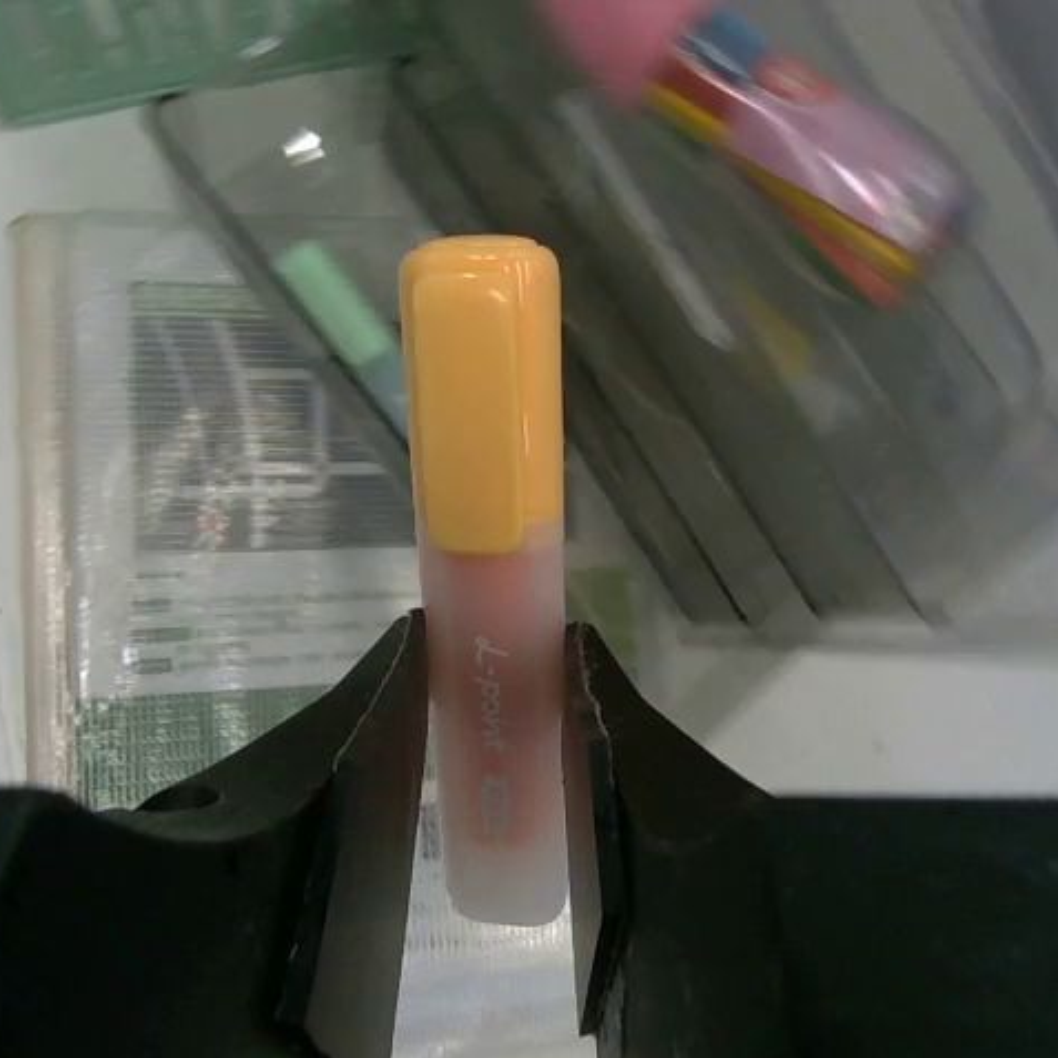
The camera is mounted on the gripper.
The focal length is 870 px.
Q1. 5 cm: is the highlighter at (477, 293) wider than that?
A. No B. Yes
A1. A

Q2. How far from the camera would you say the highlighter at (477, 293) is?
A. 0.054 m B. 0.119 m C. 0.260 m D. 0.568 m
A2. B

